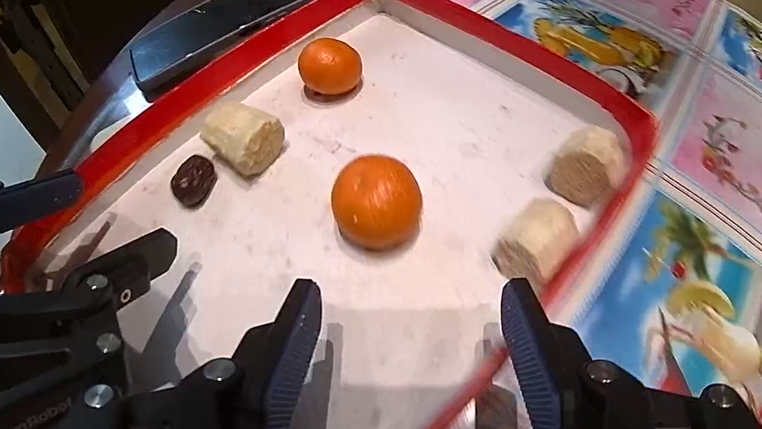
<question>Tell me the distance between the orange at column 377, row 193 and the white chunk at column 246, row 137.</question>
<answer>2.8 inches</answer>
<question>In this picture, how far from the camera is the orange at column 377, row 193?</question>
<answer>6.2 inches</answer>
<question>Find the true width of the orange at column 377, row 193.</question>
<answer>1.3 inches</answer>
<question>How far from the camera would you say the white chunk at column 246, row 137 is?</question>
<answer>7.1 inches</answer>
